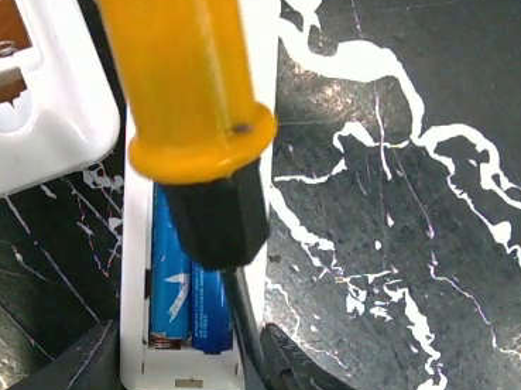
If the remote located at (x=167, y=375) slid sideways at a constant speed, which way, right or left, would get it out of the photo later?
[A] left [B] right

B

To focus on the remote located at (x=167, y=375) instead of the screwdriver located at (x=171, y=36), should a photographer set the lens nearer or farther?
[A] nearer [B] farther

B

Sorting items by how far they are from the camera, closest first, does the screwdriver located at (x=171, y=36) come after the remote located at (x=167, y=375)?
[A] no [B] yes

A

